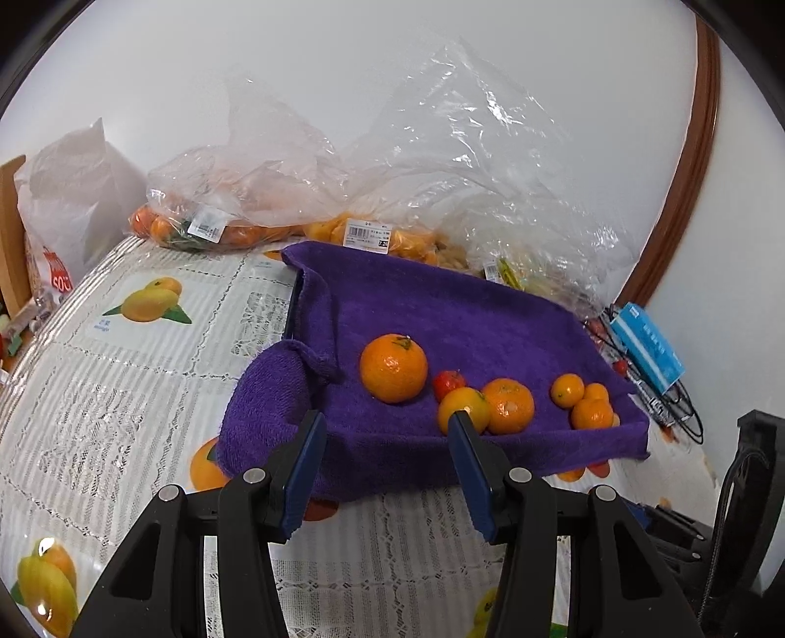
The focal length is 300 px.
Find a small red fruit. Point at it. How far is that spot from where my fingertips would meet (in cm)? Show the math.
Where the fingertips would meet: pixel (387, 419), depth ≈ 13.1 cm
Small red fruit: pixel (451, 380), depth ≈ 20.3 cm
Ahead = object depth − fingertip depth = 20.3 − 13.1 = 7.2 cm
Right of the fingertips ≈ 4.4 cm
Down from the fingertips ≈ -0.8 cm
Distance = √(ahead² + right² + down²) = √(7.2² + 4.4² + (-0.8)²) = 8.5 cm
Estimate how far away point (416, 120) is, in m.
0.21
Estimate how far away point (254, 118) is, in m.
0.19
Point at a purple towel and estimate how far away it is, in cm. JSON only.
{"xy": [481, 329], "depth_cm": 30.5}
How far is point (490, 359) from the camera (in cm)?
26.7
